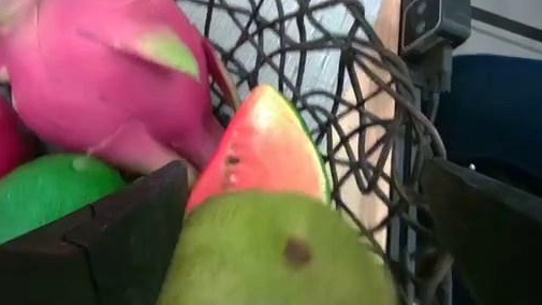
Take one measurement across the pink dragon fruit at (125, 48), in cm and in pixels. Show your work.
Real size ≈ 8.2 cm
Edge pixels: (38, 136), (174, 0)
Apparent size = √((174 - 38)² + (136 - 0)²) = 192 px
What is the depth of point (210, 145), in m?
0.17
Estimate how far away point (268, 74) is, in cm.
25.4
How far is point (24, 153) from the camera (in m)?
0.16
